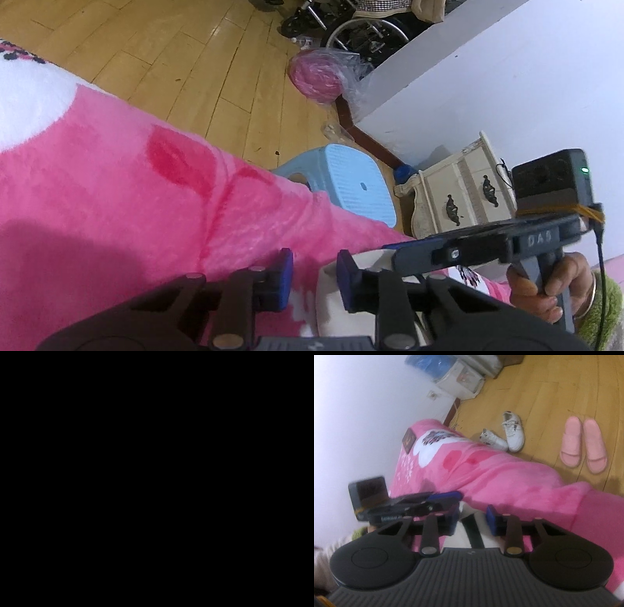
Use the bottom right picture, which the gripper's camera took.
Comparing the point at (518, 437) and the white wall near (363, 413), the smaller distance from the camera belongs to the point at (518, 437).
The camera depth at the pink blanket near (507, 481) is 197 millimetres.
Seen from the camera, the point at (429, 450) lies at a depth of 395 millimetres.
